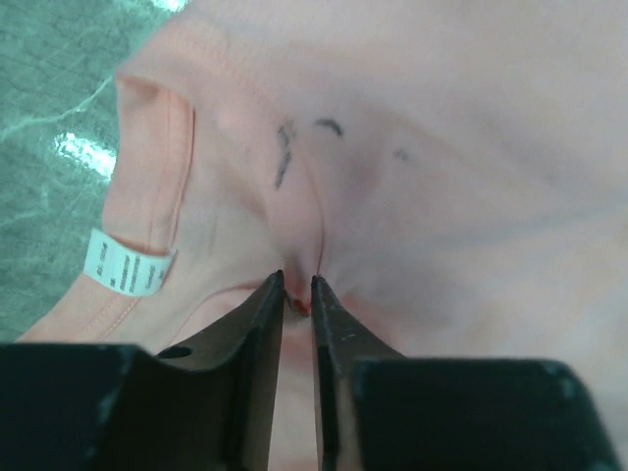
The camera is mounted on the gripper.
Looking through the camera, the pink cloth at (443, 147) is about 0.17 m away.
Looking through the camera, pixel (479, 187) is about 0.17 m away.
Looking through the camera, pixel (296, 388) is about 0.20 m away.
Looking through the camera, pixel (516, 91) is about 0.16 m away.
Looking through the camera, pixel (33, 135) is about 0.15 m away.
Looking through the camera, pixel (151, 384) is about 0.04 m away.
